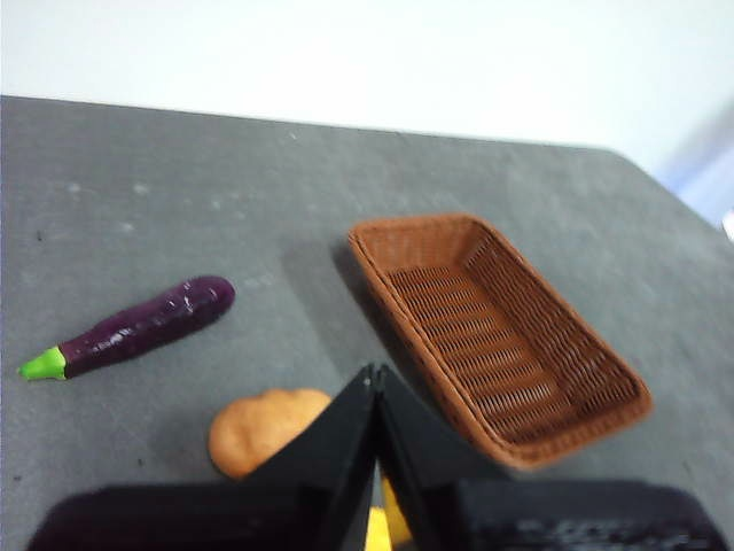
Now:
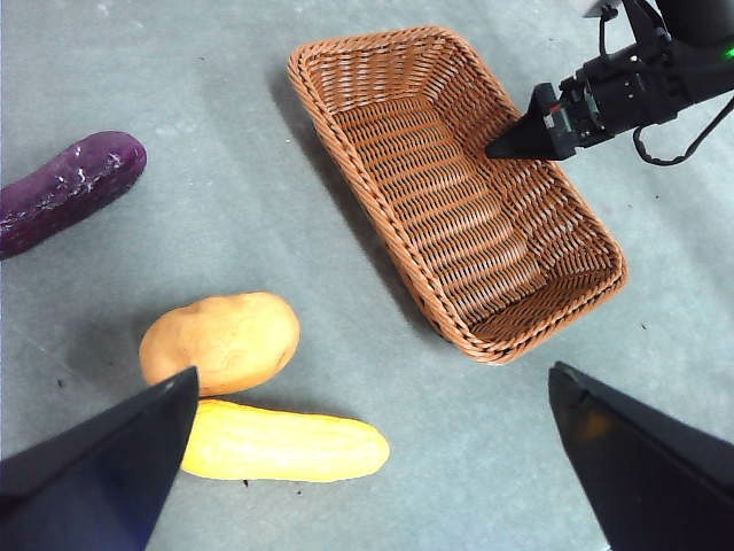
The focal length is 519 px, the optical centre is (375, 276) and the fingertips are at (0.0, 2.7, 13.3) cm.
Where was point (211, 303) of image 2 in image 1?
[272, 392]
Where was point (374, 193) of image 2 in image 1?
[418, 330]
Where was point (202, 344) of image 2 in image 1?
[261, 423]
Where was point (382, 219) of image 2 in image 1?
[424, 351]
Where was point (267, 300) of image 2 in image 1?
[317, 394]
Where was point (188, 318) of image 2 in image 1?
[253, 402]
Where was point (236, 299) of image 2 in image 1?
[293, 391]
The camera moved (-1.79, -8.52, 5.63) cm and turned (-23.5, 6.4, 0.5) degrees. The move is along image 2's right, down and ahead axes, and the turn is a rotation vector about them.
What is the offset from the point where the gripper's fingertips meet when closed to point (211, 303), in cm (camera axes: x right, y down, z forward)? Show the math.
Same point in image 1: (272, 392)
Lens distortion: small
With the camera's turn undone = (272, 392) rotated by (23.5, -6.4, -0.5) degrees = (210, 177)
Shift in y = 177 - 303 = -126 px
Pixels from centre = 177 - 276 = -99 px
Depth = (focal length · move down - pixels from centre · move ahead) / shift = (519 · (-8.52) - (-99) · 5.63) / (-126) = (-4421.88 - (-557.37)) / (-126) = -3864.51 / (-126) = 30.7 cm
Right of the camera = (x - centre x) · depth / focal length = (211 - 375) · 30.7 / 519 = -9.7 cm
Down from the camera = (y - centre y) · depth / focal length = (303 - 276) · 30.7 / 519 = 1.6 cm
Offset = (right, down, depth) - fingertips = (-9.7, 1.6, 30.7) - (0.0, 2.7, 13.3) = (-9.7, -1.1, 17.4) cm
Would closing now pinch that exact spot? no
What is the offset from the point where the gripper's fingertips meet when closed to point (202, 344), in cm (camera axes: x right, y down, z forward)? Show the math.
Same point in image 1: (261, 423)
Lens distortion: small
With the camera's turn undone = (261, 423) rotated by (23.5, -6.4, -0.5) degrees = (203, 208)
Shift in y = 208 - 344 = -136 px
Pixels from centre = 208 - 276 = -68 px
Depth = (focal length · move down - pixels from centre · move ahead) / shift = (519 · (-8.52) - (-68) · 5.63) / (-136) = (-4421.88 - (-382.84)) / (-136) = -4039.04 / (-136) = 29.7 cm
Right of the camera = (x - centre x) · depth / focal length = (202 - 375) · 29.7 / 519 = -9.9 cm
Down from the camera = (y - centre y) · depth / focal length = (344 - 276) · 29.7 / 519 = 3.9 cm
Offset = (right, down, depth) - fingertips = (-9.9, 3.9, 29.7) - (0.0, 2.7, 13.3) = (-9.9, 1.2, 16.4) cm
Would closing now pinch that exact spot? no
